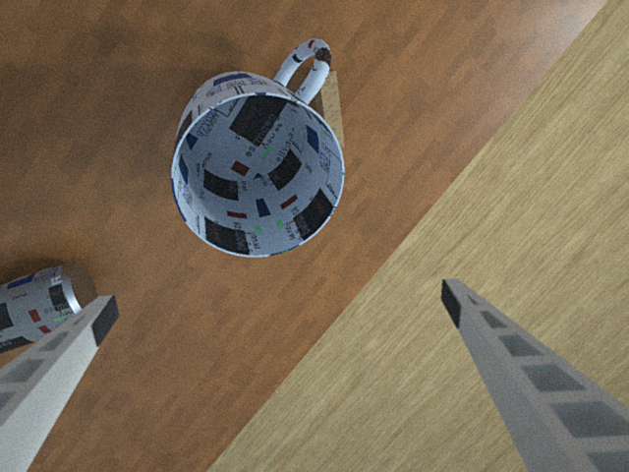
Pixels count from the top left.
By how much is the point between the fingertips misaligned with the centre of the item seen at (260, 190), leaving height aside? 16 mm.
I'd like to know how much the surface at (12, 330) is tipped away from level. 2 degrees.
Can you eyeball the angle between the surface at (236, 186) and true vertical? 6 degrees.
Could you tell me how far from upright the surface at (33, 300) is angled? 51 degrees.
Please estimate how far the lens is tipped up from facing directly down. 30 degrees.
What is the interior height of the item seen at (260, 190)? 120 mm.
